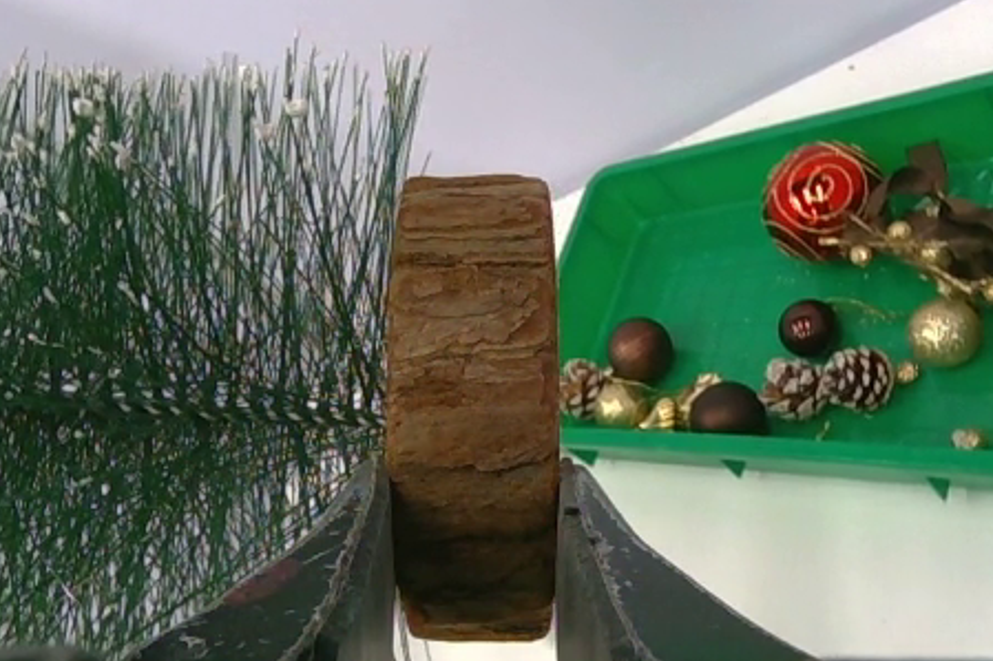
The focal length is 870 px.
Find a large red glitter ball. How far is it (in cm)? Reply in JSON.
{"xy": [819, 186], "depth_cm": 53.2}
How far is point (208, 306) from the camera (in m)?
0.170
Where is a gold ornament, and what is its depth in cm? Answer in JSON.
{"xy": [945, 326], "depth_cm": 46.7}
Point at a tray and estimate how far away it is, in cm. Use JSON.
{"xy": [666, 242], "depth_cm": 70.5}
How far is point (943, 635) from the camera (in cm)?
42.3
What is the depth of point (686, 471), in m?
0.582
